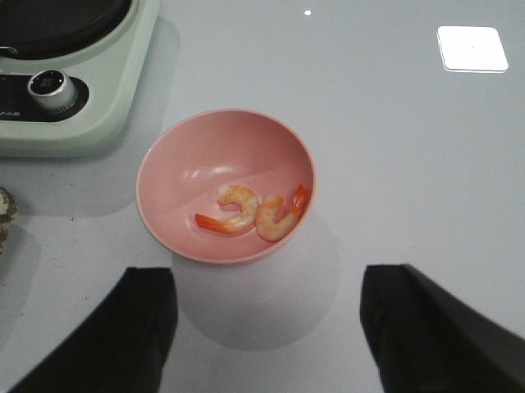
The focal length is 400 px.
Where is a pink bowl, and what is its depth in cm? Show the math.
Location: (219, 147)
Edges: (210, 262), (241, 110)
Size in pixels = sqrt((241 - 210)^2 + (262 - 110)^2) = 155 px
Real size ≈ 12.6 cm
Distance from the camera = focal length * real size / size in pixels = 400 * 12.6 / 155 = 32.5 cm
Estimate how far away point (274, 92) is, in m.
0.423
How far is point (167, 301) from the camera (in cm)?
10.3
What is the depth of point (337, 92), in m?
0.420
